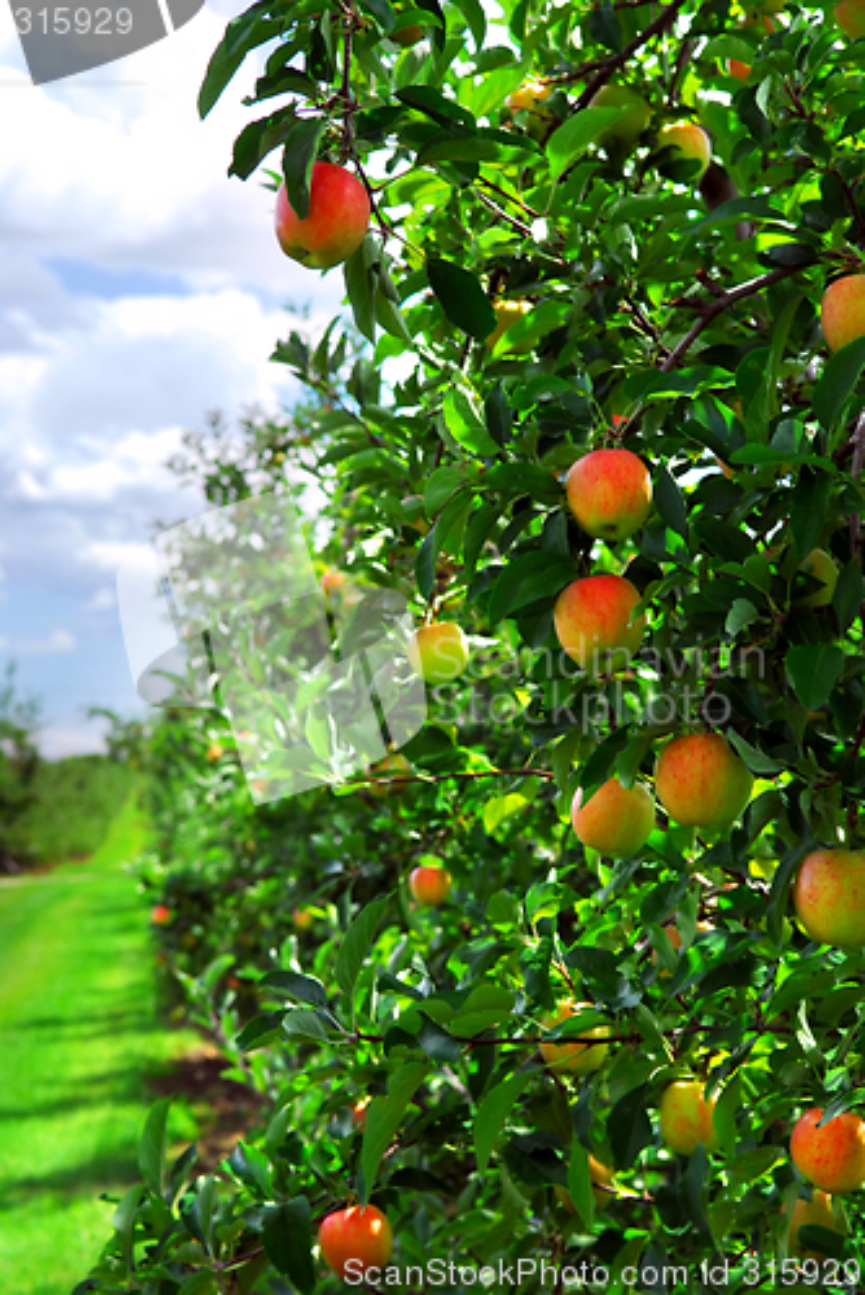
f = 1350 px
1. How far from the camera would you say the green leaf at column 387, row 1120 is? Round it. Use a full sentence.
From the lens, the green leaf at column 387, row 1120 is about 97 centimeters away.
2. distance from camera to the point at column 438, row 133? Round it. Use a full sentence.
From the viewpoint of this photo, the point at column 438, row 133 is 86 centimeters away.
3. If I'm looking through this camera, how far away is the ripe red apple at column 325, row 218? Round it. Use a full sentence.
The distance between the lens and the ripe red apple at column 325, row 218 is 91 centimeters.
4. Let me check the distance from the ripe red apple at column 325, row 218 to the green leaf at column 387, row 1120. Round it. Use a full sentence.
Taking depth into account, the ripe red apple at column 325, row 218 and the green leaf at column 387, row 1120 are 63 centimeters apart.
5. Now find how far the point at column 599, row 483 is from the point at column 438, row 133. Round it. Use a full sentence.
The distance from the point at column 438, row 133 to the point at column 599, row 483 is 25 centimeters.
6. Quick sanity check: the point at column 345, row 231 more than 200 centimeters out from the camera? (yes/no)
no
